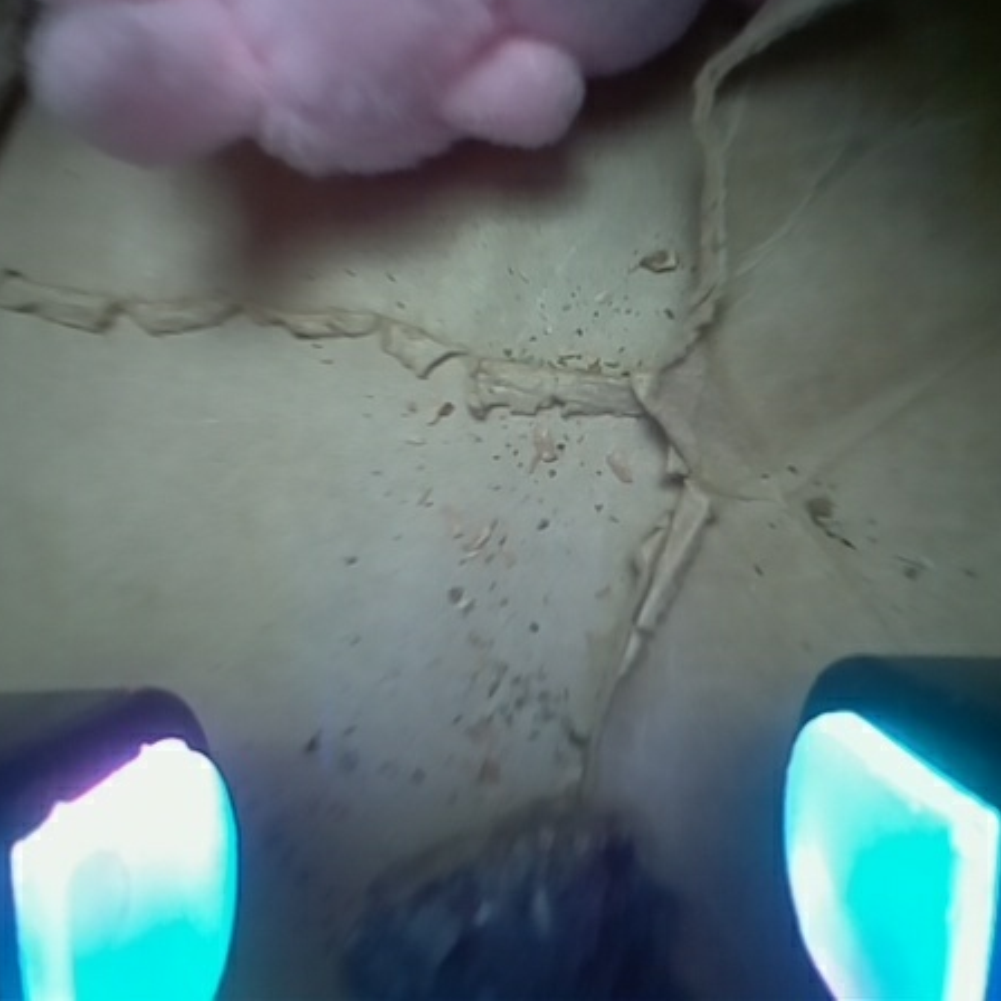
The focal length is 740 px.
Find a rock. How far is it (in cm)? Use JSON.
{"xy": [515, 935], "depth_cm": 8.6}
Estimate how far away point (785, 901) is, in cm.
8.8
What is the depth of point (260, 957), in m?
0.086
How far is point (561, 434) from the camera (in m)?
0.099
